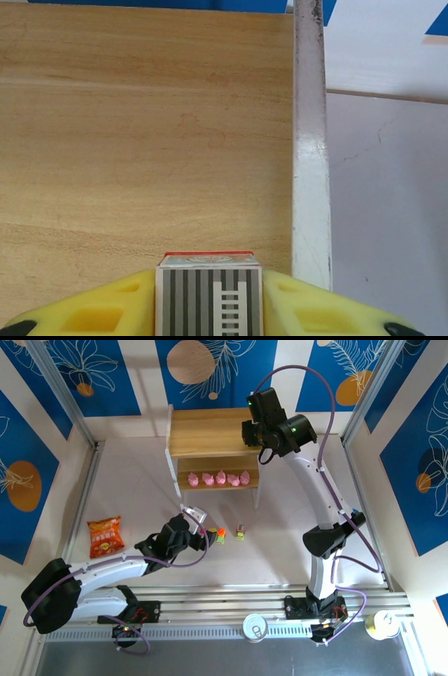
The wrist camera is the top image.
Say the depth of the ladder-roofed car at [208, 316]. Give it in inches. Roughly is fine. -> 3 in from the camera.
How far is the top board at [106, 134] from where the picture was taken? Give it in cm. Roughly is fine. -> Maybe 14 cm.
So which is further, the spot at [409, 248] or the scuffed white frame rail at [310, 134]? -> Looks like the spot at [409, 248].
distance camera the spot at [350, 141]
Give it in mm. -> It's 522 mm away.
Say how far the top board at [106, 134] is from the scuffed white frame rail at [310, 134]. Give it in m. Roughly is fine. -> About 0.09 m, straight-line.
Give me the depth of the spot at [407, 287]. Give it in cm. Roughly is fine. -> The depth is 44 cm.
